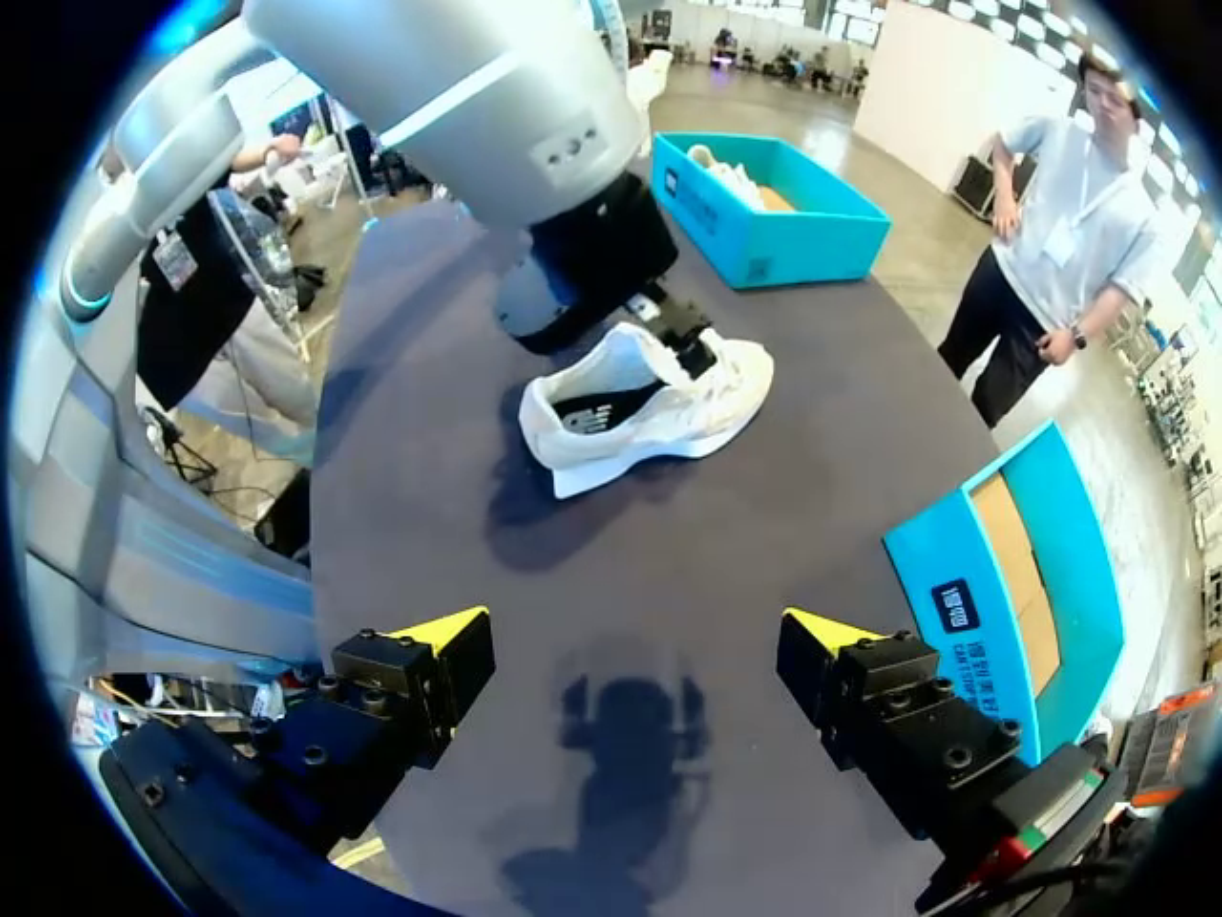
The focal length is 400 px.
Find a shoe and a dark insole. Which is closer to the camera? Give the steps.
Shoe: pixel (583, 447), depth ≈ 34.5 cm
Dark insole: pixel (600, 411), depth ≈ 39.8 cm
Compare the depths: 34.5 < 39.8
Closer: shoe
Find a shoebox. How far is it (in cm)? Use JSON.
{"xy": [816, 230], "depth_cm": 47.4}
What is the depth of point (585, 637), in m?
0.346
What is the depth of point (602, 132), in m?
0.116
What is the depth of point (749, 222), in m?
0.446
